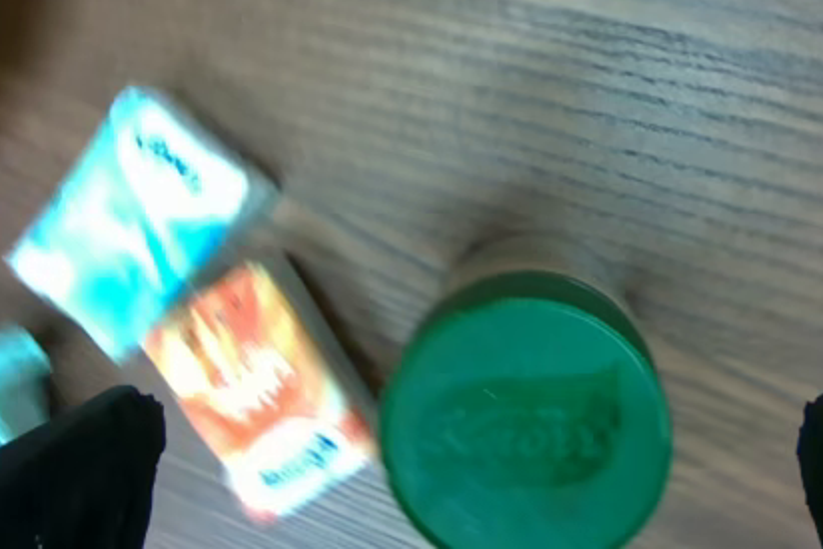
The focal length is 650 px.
**is the orange snack packet on the gripper's right side**
no

**Along the gripper's pointing direction, would the orange snack packet lie beyond a 4 cm advance?**
yes

